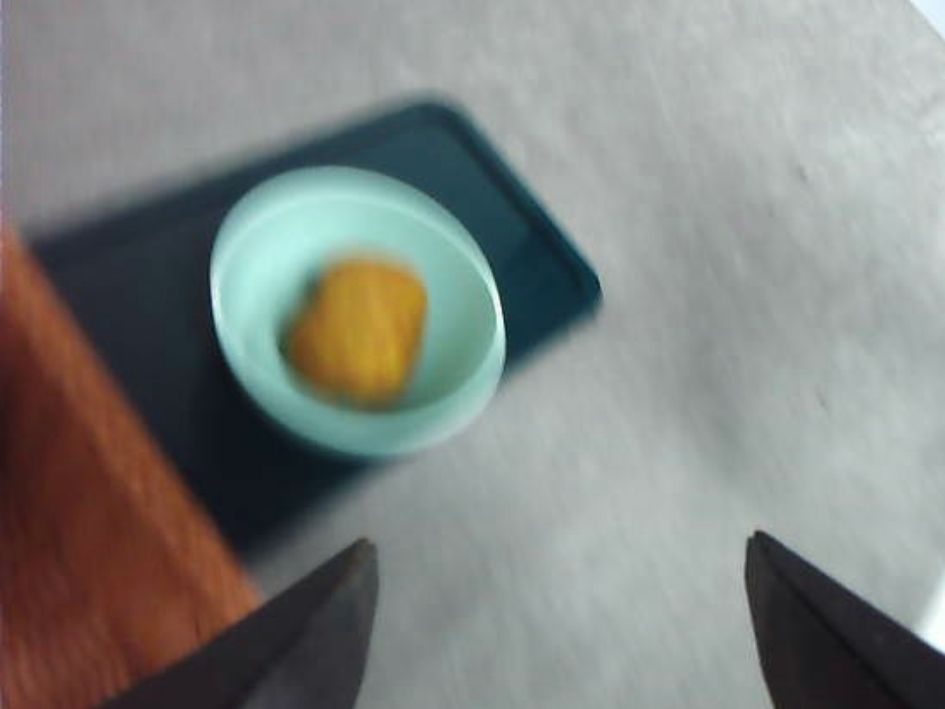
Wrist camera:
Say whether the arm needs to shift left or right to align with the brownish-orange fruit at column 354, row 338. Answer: That's left.
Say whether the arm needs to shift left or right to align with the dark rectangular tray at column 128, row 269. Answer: That's left.
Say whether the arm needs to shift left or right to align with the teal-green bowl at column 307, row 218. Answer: That's left.
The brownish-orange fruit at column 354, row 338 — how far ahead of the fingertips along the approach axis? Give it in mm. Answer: That'd be 223 millimetres.
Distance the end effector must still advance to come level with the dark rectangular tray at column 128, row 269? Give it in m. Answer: 0.241 metres from the fingertips.
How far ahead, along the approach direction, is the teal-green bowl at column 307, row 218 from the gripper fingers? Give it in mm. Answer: Roughly 255 millimetres ahead of the tips.
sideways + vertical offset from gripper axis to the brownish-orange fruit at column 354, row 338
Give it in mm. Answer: You'd move 94 millimetres left and 37 millimetres down.
